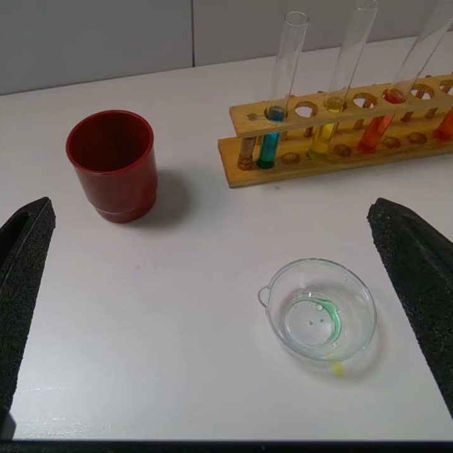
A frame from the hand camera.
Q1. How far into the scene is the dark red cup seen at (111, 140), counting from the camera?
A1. ~42.3 centimeters.

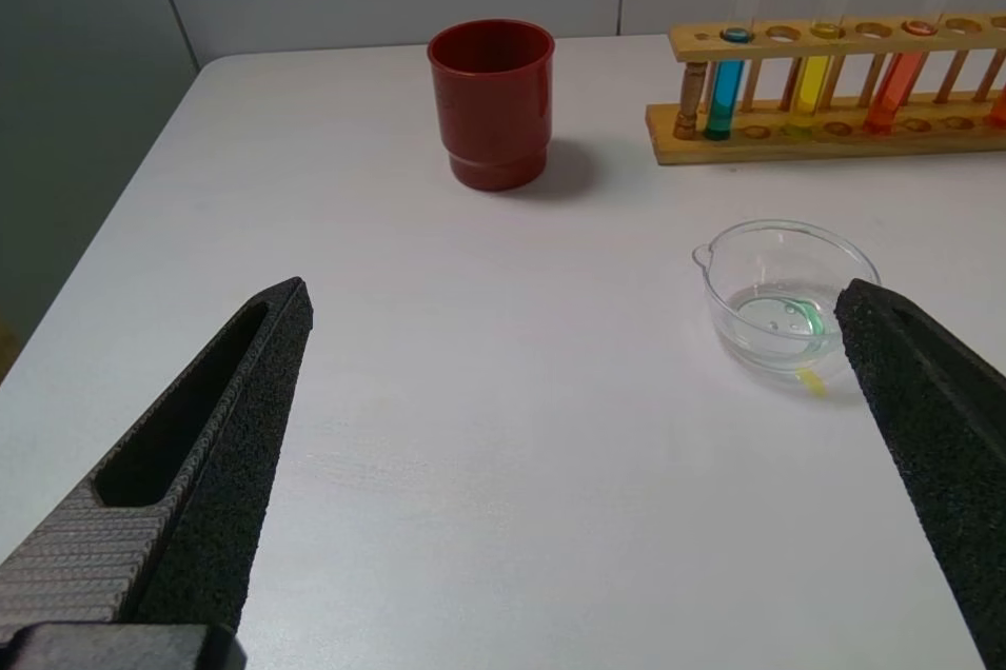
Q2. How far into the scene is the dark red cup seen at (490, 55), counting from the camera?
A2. ~47.4 centimeters.

